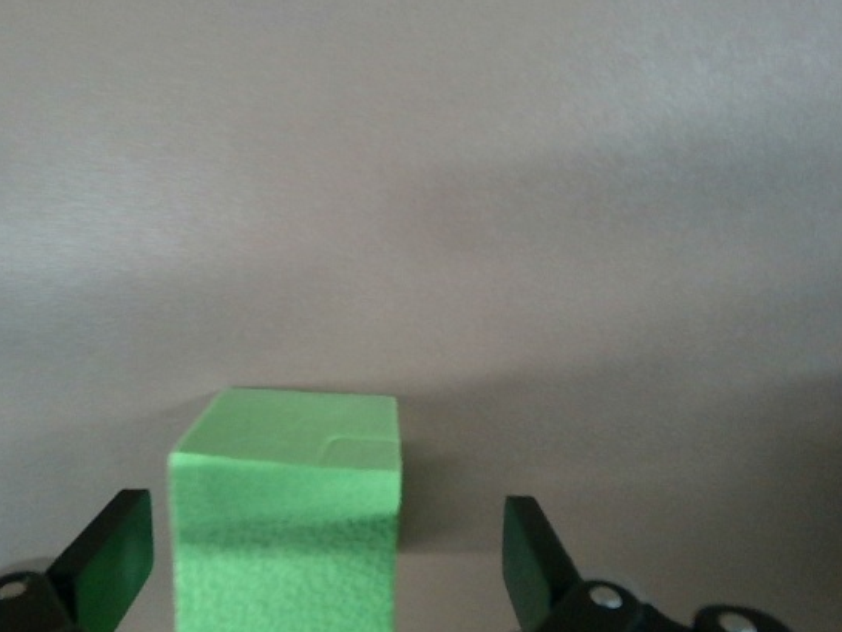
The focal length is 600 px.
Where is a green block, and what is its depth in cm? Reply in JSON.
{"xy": [285, 478], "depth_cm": 15.0}
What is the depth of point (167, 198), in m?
0.201
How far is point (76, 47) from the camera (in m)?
0.195
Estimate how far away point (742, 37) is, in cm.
18.4
